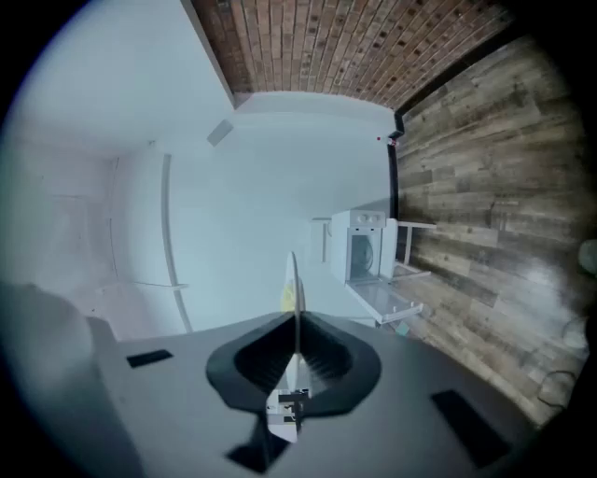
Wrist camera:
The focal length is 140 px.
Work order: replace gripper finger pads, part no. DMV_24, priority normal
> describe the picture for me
A fisheye view from a gripper camera shows a room with pale walls, a brick section, wood-look flooring and a small appliance standing open.
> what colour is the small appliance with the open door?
White
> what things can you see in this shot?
A dark gripper, a small white appliance with its door open, a white stand, a brick wall and a wood-look floor.
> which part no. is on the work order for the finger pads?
The part number on the work order is DMV_24.
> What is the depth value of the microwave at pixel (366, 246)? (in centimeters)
93.0 cm
